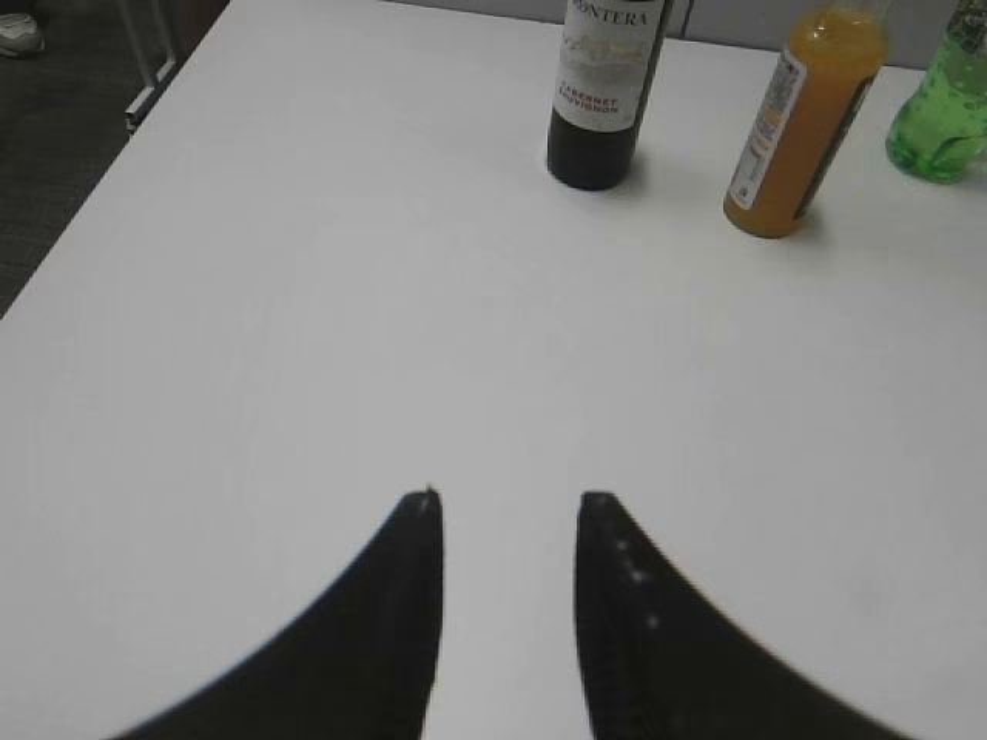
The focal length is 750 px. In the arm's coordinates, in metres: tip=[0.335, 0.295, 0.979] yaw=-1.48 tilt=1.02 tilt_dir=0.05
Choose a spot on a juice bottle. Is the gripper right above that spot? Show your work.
Juice bottle: pixel (802, 124)
Going straight down, the gripper lands: below the picture
Gap right in the picture ≈ 0.185 m
Gap up in the picture ≈ 0.336 m
Picture right, in the arm's axes = (cos(yaw), sin(yaw)) = (cos(-1.48), sin(-1.48)) = (0.091, -0.996)
Picture up, in the arm's axes = (-sin(yaw), cos(yaw)) = (0.996, 0.091)
Move = gap right × picture right + gap up × picture up = 0.185 × (0.091, -0.996) + 0.336 × (0.996, 0.091) = (0.351, -0.154) m
Goal = tip + move = (0.335, 0.295) + (0.351, -0.154) = (0.686, 0.141) m
Distance to move = √(0.351² + (-0.154)²) = 0.383 m
Lined up (within 0.02 m)? 0.383 ≥ 0.02, so no
